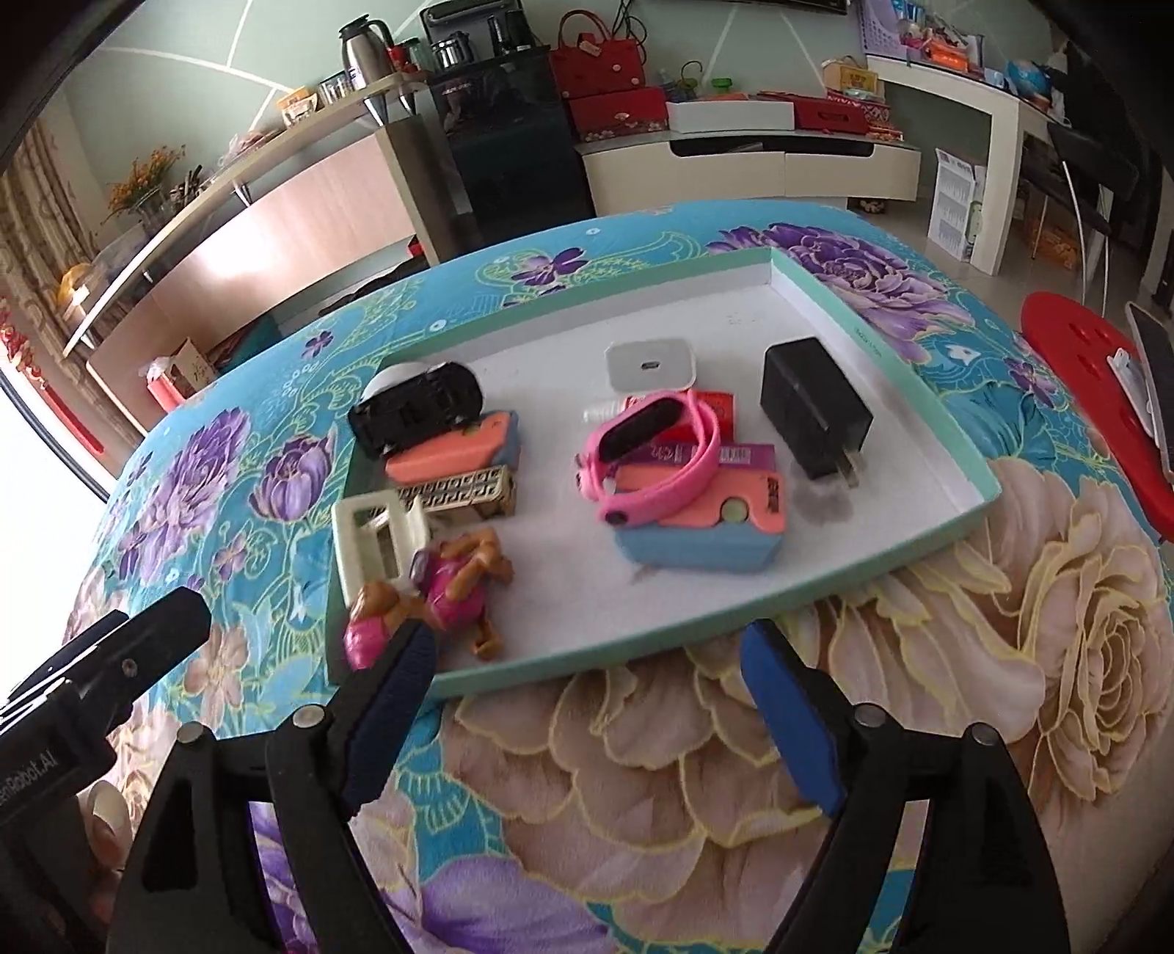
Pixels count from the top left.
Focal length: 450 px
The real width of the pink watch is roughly 0.059 meters.
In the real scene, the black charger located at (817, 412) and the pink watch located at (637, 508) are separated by 0.082 meters, point to point.
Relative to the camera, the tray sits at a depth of 0.175 meters.
